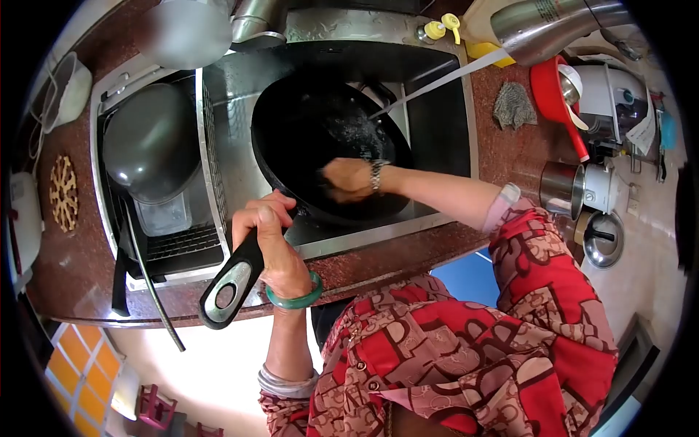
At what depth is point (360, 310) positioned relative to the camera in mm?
367

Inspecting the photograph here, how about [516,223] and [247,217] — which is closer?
[247,217]

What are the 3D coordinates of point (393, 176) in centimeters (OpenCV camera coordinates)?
(5.7, -5.5, 29.3)

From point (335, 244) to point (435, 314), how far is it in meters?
0.188

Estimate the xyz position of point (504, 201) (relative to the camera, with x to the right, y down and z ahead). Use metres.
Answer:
(0.185, -0.020, 0.224)

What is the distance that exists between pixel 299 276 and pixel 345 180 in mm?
166

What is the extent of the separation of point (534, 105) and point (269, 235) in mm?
693

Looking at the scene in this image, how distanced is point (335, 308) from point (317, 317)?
52 mm

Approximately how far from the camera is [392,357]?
19.1 cm

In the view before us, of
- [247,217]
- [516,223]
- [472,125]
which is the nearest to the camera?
[247,217]

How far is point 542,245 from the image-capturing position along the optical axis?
163 millimetres

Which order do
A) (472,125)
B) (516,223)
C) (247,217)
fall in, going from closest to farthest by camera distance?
(247,217) → (516,223) → (472,125)

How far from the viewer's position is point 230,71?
0.360 metres

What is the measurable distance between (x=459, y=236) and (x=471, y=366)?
13.02 inches

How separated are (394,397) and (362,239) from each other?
9.84 inches

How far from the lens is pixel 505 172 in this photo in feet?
1.373

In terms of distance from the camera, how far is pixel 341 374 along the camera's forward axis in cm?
21.0

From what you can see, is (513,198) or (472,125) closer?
(513,198)

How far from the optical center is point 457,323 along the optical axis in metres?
0.180

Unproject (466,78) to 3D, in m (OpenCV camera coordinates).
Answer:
(0.220, -0.264, 0.323)

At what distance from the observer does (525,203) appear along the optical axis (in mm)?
211

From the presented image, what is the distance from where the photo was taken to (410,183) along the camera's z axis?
0.289 meters
